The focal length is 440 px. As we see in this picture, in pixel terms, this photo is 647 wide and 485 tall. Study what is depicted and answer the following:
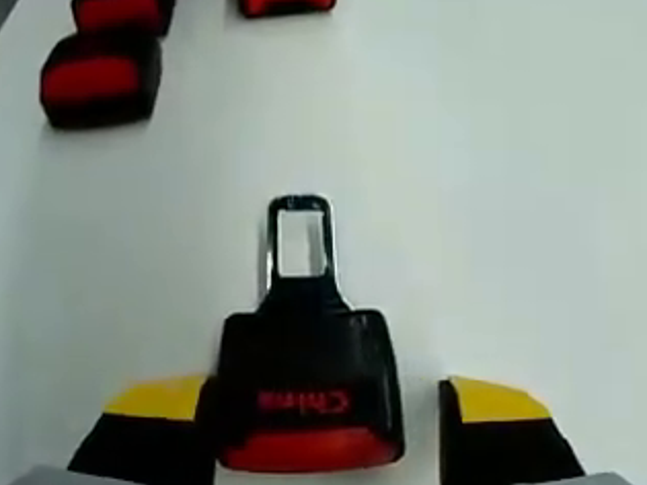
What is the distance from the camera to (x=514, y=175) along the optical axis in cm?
17.4

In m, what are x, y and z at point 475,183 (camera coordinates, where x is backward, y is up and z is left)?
(-0.172, 0.023, -0.063)

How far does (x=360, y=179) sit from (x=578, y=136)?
0.381ft

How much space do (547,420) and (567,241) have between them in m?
0.10

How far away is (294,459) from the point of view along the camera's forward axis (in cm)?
10.2

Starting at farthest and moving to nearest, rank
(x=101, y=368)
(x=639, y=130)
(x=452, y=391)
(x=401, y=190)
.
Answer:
(x=639, y=130), (x=401, y=190), (x=101, y=368), (x=452, y=391)

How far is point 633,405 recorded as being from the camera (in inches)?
5.31

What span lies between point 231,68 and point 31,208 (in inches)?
4.45

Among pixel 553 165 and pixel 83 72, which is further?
pixel 553 165

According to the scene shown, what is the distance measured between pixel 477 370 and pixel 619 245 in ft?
0.29

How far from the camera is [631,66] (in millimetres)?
214

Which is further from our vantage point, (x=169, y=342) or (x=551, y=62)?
(x=551, y=62)

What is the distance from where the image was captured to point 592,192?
17.4 cm

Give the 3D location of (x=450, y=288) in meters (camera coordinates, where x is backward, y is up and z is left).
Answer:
(-0.154, -0.018, -0.046)

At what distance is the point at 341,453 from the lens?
10.2 centimetres

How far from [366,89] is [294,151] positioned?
48 mm

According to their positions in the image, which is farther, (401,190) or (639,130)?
(639,130)

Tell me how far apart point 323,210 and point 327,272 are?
0.03m

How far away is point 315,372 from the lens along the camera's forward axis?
4.41 inches

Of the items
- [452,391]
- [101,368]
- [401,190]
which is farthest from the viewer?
[401,190]

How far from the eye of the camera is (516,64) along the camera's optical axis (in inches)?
8.03

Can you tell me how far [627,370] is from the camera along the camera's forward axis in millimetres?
141

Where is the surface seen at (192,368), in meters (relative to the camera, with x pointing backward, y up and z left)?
(-0.138, -0.044, 0.043)
